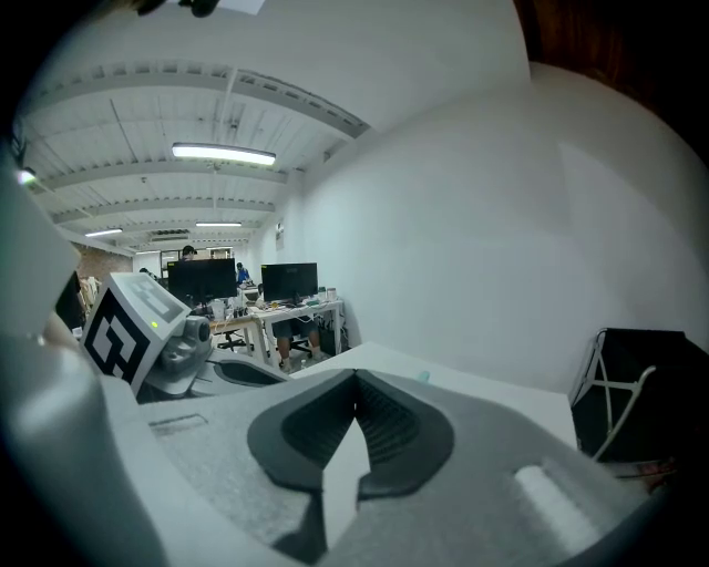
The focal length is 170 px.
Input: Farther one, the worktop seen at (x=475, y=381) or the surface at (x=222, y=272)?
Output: The surface at (x=222, y=272).
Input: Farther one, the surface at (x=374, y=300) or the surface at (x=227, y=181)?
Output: The surface at (x=227, y=181).
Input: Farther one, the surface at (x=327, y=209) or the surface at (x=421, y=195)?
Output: The surface at (x=327, y=209).
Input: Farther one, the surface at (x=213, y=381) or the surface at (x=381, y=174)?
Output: The surface at (x=381, y=174).
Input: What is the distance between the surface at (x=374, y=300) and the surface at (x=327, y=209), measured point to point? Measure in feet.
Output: They're about 4.6 feet apart.
